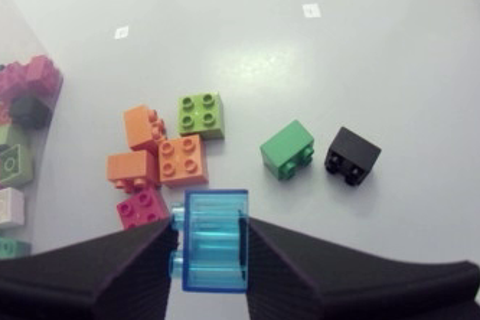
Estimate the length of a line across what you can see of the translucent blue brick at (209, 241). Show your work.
Physical size ≈ 3.2 cm
Edges: (209, 190), (209, 290)
Size in pixels = 290 - 190 = 100 px
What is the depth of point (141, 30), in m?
0.323
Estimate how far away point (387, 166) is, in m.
0.214
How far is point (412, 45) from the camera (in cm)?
24.5
